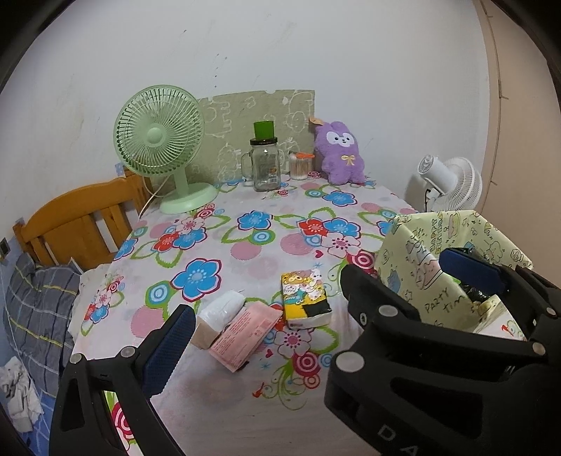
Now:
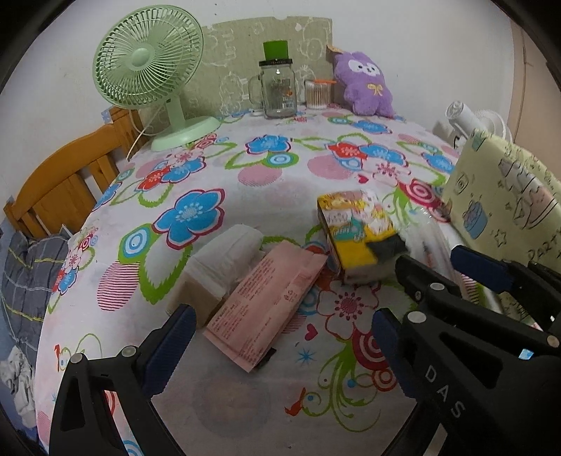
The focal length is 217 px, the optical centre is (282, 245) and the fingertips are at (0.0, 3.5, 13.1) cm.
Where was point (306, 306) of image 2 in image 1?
[268, 339]
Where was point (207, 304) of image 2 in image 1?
[212, 335]
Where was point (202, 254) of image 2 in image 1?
[209, 308]
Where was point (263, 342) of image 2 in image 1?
[241, 357]
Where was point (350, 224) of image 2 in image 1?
[296, 294]
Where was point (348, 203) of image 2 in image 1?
[299, 279]
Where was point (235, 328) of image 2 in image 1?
[227, 349]
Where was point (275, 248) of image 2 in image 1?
[252, 305]
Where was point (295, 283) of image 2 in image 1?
[261, 326]
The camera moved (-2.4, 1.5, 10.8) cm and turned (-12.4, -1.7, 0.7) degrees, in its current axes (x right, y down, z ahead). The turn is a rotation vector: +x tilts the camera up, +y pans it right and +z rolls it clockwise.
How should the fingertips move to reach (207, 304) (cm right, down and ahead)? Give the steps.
Same point in image 1: (212, 335)
Lens distortion: too large to triangulate
Depth by eye ≈ 12.4 cm
Right of the camera ≈ -4.6 cm
Down from the camera ≈ 3.6 cm
Offset = (right, down, depth) - fingertips = (-4.6, 3.6, 12.4) - (0.0, 3.5, 13.1) = (-4.6, 0.1, -0.7) cm
Between the fingers? maybe
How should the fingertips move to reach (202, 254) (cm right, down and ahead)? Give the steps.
Same point in image 1: (209, 308)
Lens distortion: too large to triangulate
Depth by eye ≈ 13.4 cm
Right of the camera ≈ -5.2 cm
Down from the camera ≈ 0.6 cm
Offset = (right, down, depth) - fingertips = (-5.2, 0.6, 13.4) - (0.0, 3.5, 13.1) = (-5.2, -2.9, 0.3) cm
Between the fingers? no
